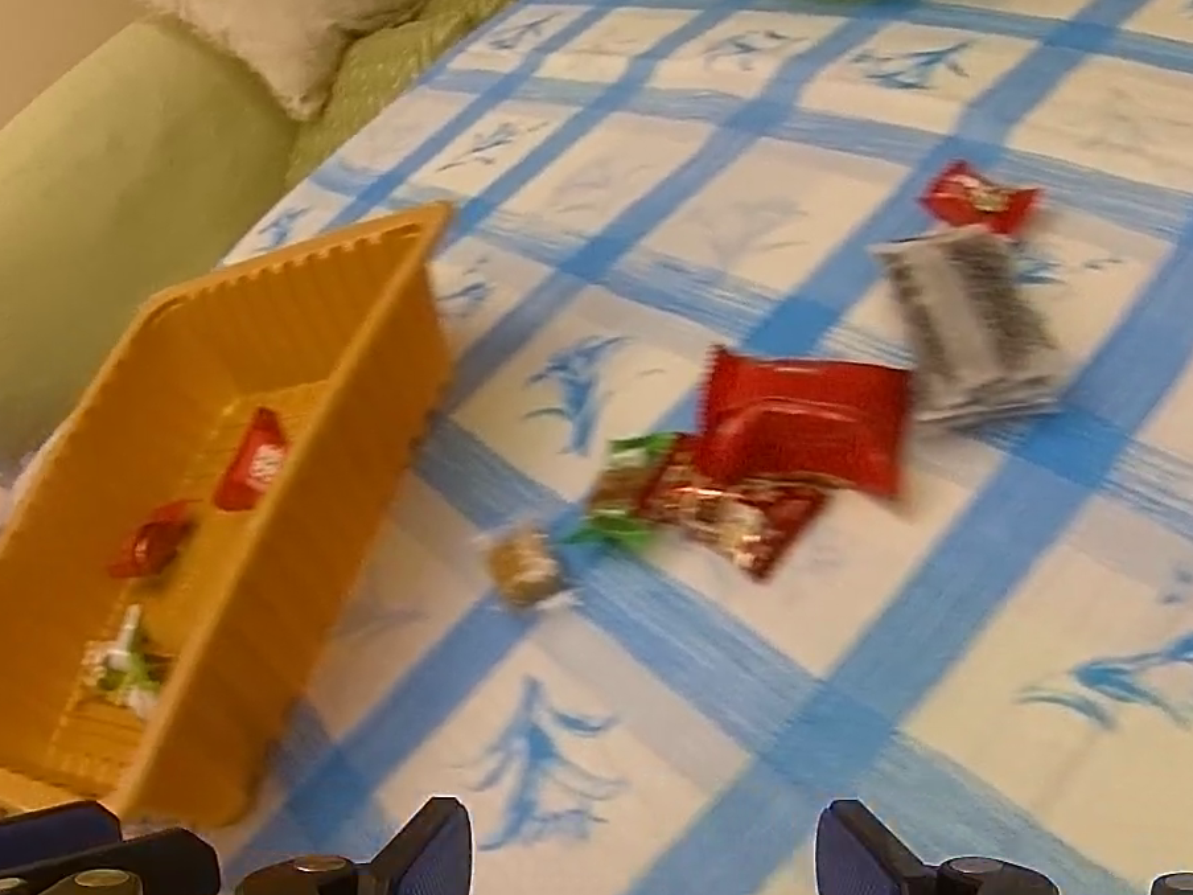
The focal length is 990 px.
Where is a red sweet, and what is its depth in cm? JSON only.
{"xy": [832, 425], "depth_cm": 27.1}
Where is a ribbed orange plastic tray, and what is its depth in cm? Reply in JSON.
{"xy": [11, 681], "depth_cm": 38.0}
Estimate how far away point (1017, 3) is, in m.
0.407
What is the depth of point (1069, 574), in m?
0.240
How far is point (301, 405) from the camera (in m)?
0.450
